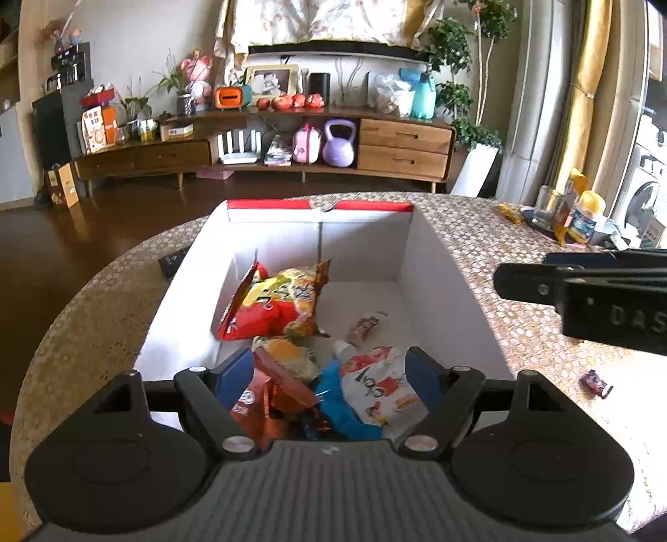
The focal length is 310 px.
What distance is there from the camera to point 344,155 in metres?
1.569

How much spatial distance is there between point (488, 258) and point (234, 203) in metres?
0.371

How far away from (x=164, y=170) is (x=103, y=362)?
1.766 metres

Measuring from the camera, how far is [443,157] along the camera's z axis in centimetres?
151.7

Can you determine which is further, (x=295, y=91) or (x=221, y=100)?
(x=295, y=91)

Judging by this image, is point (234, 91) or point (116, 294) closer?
point (116, 294)

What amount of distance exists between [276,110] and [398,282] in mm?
1470

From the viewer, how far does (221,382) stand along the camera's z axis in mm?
99

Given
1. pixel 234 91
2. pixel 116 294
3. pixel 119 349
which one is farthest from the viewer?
pixel 234 91

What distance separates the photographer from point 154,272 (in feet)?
1.245

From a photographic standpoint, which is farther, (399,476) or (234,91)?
(234,91)

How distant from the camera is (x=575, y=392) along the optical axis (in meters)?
0.248

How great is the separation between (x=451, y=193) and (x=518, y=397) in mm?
1835

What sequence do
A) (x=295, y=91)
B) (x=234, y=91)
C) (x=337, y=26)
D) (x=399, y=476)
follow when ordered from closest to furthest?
1. (x=399, y=476)
2. (x=337, y=26)
3. (x=234, y=91)
4. (x=295, y=91)

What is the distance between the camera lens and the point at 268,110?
4.879 ft

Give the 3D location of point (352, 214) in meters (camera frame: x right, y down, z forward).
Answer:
(0.022, -0.067, 0.321)

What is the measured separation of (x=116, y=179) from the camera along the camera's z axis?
1.853 m

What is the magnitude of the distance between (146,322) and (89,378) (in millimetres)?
96

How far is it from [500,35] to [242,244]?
1787mm

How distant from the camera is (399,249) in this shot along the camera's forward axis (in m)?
0.351

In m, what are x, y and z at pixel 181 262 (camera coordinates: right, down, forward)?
(-0.196, -0.022, 0.378)

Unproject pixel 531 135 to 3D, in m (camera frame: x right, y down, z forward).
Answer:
(1.092, -0.779, 1.312)

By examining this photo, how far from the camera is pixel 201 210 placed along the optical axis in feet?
5.033
